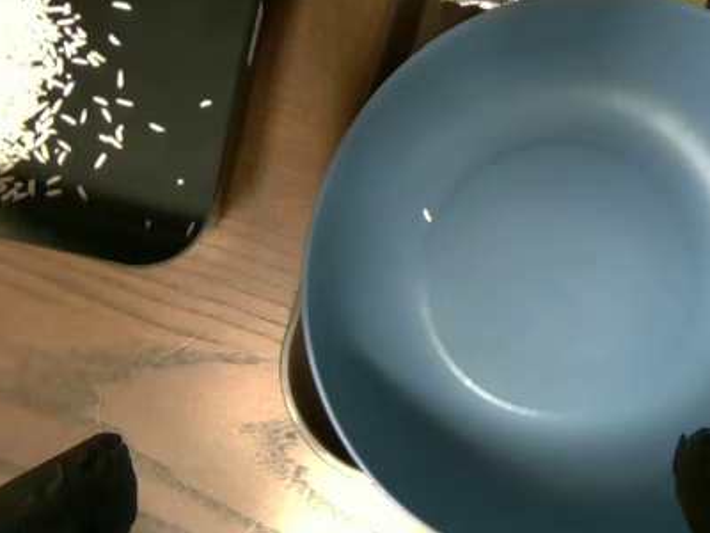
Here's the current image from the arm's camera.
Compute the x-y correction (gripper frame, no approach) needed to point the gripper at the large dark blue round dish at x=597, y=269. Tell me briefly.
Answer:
Go 8.2 centimetres to the right and 3.8 centimetres down.
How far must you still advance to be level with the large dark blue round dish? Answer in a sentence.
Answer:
The forward distance from the fingertips along the approach axis to the large dark blue round dish is 14.5 centimetres.
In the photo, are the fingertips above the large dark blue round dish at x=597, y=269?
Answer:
No.
